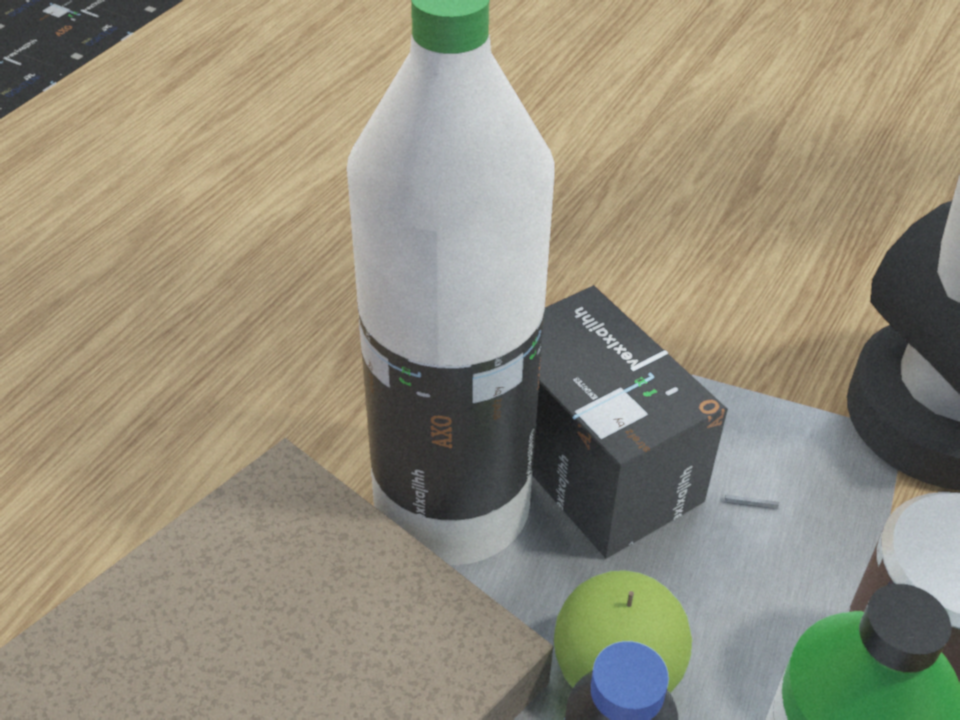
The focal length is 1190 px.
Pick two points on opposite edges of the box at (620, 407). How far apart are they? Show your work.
True size ~ 10.5 cm
Edge pixels: (538, 481), (674, 360)
Size in the image = sqrt((674 - 538)**2 + (481 - 360)**2) = 182 px
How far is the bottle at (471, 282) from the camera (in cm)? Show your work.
True size ~ 8.4 cm
Edge pixels: (356, 282), (545, 282)
Size in the image = 545 - 356 = 189 px
Depth = focal length * true size / size in the image = 1190 * 8.4 / 189 = 52.9 cm
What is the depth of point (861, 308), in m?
0.790
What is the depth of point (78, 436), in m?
0.703
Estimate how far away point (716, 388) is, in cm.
73.7
